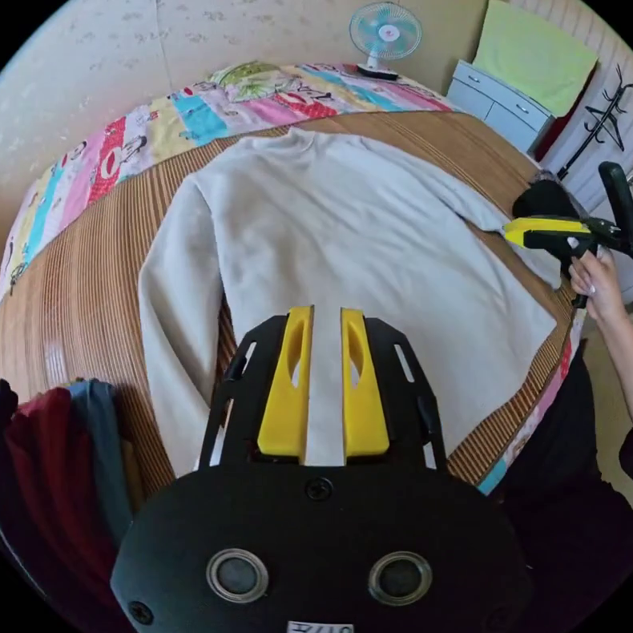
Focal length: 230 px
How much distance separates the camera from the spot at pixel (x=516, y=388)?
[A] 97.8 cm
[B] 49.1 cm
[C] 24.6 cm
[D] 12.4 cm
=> [C]
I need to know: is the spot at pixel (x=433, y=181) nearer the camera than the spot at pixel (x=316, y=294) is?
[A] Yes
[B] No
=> [B]
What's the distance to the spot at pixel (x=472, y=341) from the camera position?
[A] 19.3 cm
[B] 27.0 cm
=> [B]
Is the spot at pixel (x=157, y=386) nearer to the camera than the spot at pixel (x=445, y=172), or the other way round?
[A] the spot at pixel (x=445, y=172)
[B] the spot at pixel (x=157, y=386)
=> [B]
